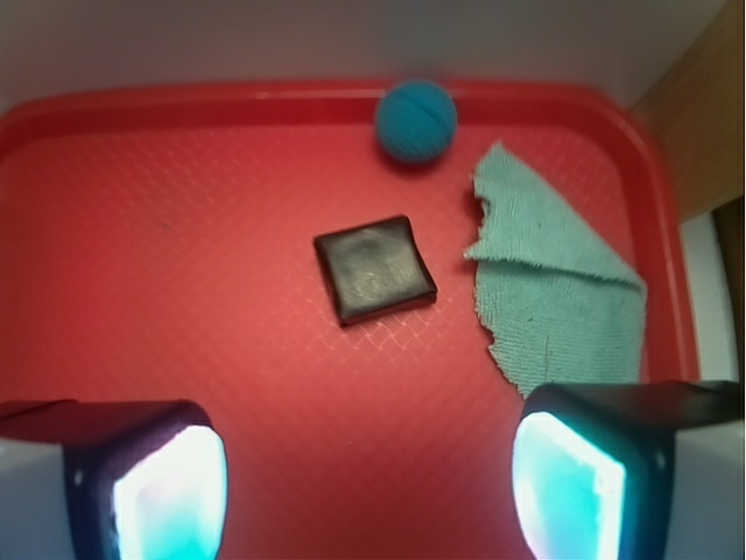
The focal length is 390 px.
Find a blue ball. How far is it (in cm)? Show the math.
Location: (416, 120)
Opposite edges: (375, 122), (457, 122)
Apparent span = 457 − 375 = 82 px
True span ≈ 4.2 cm
Depth = focal length × true span ÷ apparent span = 390 × 4.2 ÷ 82 = 20.0 cm
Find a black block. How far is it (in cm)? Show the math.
Location: (373, 268)
Opposite edges: (330, 281), (420, 255)
Apparent span = √((420 − 330)² + (281 − 255)²) = 94 px
True span ≈ 4.5 cm
Depth = focal length × true span ÷ apparent span = 390 × 4.5 ÷ 94 = 18.7 cm
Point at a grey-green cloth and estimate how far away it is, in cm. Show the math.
Location: (554, 286)
Opposite edges: (476, 275), (619, 255)
Apparent span = √((619 − 476)² + (275 − 255)²) = 144 px
True span ≈ 7.5 cm
Depth = focal length × true span ÷ apparent span = 390 × 7.5 ÷ 144 = 20.3 cm
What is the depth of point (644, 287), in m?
0.188
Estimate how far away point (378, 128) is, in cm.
20.2
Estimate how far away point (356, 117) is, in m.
0.216
